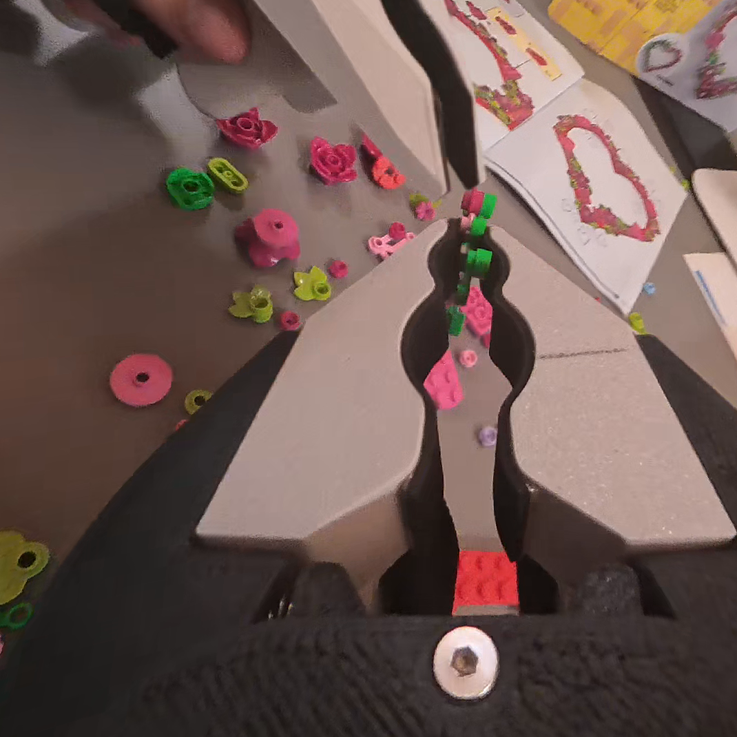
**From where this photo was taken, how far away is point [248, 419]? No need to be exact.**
9 cm

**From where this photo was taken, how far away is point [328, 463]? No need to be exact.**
8 cm

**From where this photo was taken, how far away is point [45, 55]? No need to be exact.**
21 cm

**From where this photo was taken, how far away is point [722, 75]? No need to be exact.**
40 cm

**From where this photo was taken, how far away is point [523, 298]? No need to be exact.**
10 cm

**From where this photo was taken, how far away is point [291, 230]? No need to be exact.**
21 cm

